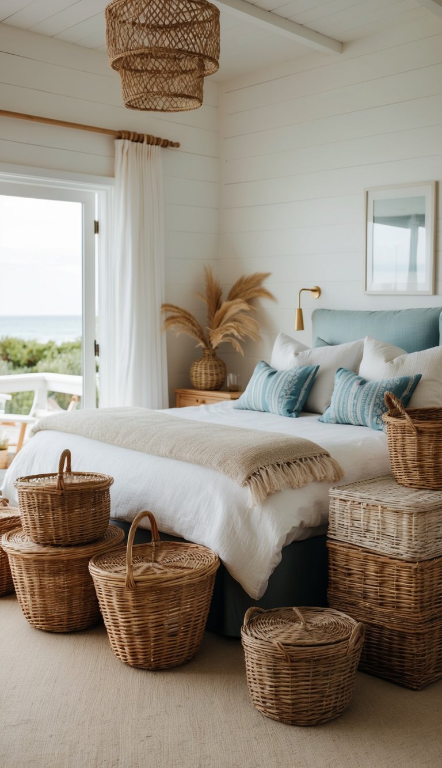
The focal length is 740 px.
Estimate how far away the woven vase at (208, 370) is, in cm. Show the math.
Endpoints: (208, 350), (208, 390)
True size ≈ 28.1 cm
Size in pixels = 390 - 350 = 40 px
Depth = focal length · true size / size in pixels = 740 · 28.1 / 40 = 519.9 cm
